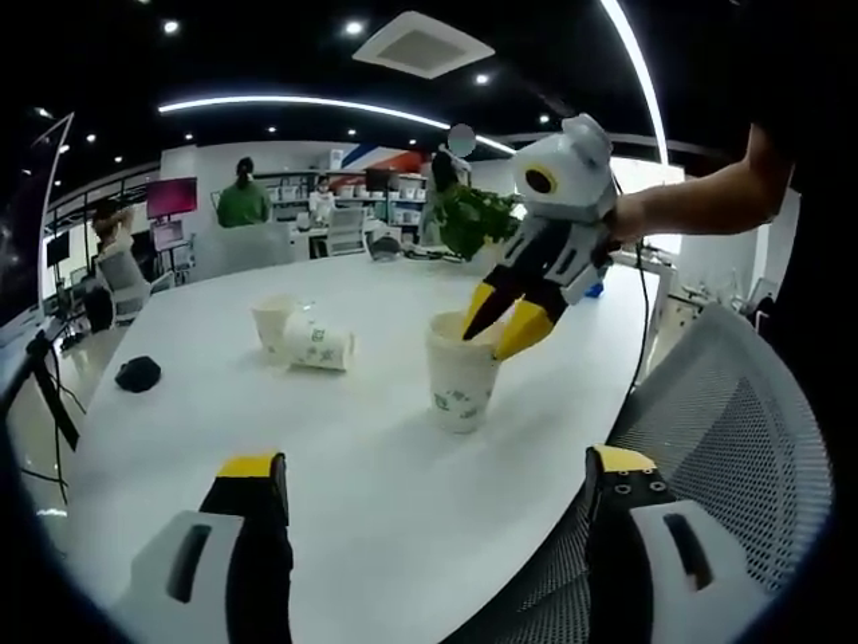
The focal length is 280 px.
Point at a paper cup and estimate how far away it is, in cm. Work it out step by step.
Location: (463, 368)
Opposite edges: (429, 370), (494, 375)
Size in the image = √((494 − 429)² + (375 − 370)²) = 65 px
True size ≈ 5.6 cm
Distance from the camera = focal length × true size ÷ size in the image = 280 × 5.6 ÷ 65 = 24.1 cm
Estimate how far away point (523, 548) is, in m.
0.146
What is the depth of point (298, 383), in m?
0.324
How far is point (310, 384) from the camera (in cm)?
32.3
